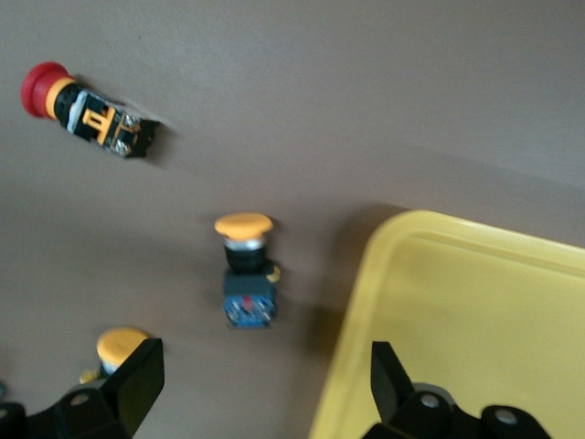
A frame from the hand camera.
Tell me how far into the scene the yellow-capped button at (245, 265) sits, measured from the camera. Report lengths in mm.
246 mm
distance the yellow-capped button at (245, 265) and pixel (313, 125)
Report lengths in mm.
109 mm
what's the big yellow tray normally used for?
holding or sorting parts
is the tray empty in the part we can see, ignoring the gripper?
yes, looks empty
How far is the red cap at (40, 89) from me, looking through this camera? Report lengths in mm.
212 mm
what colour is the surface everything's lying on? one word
Grey
